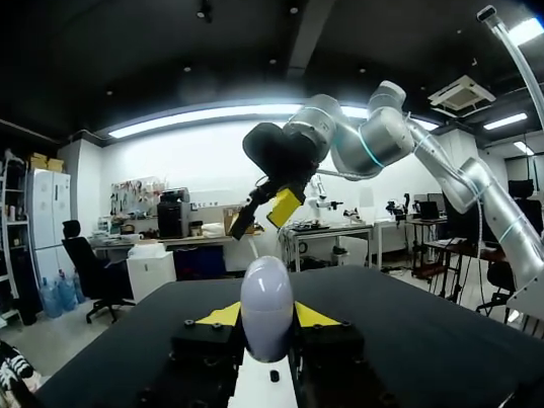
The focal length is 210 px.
Is the point at (x=294, y=159) or is the point at (x=178, y=149) the farther one from the camera?
=> The point at (x=178, y=149) is the more distant one.
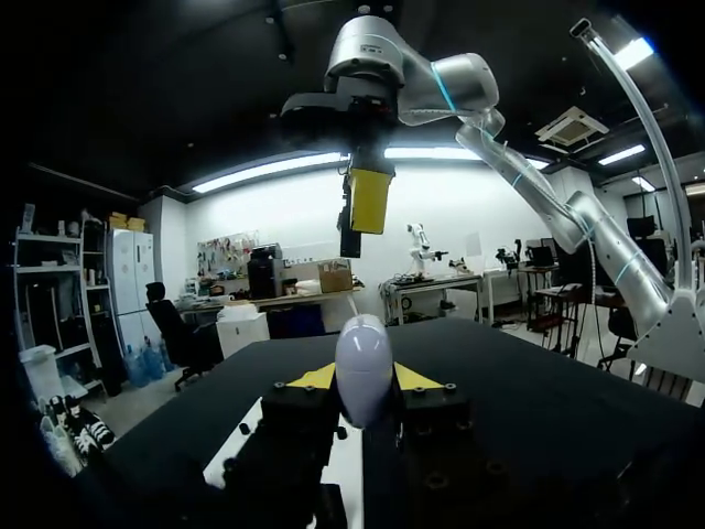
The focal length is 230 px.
Is the point at (x=489, y=302) or is the point at (x=342, y=107) the farther one from the camera?
=> The point at (x=489, y=302) is the more distant one.
